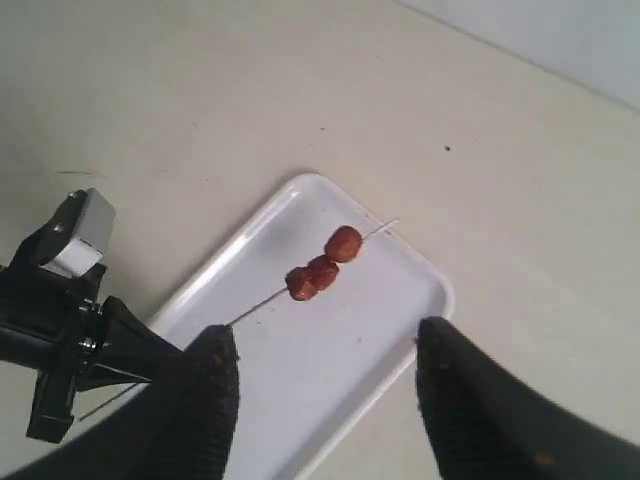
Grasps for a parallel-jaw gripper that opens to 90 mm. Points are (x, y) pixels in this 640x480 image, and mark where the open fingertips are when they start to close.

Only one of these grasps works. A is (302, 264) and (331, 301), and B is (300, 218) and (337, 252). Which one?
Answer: A

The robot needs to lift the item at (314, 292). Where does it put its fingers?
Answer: [[310, 250], [350, 288]]

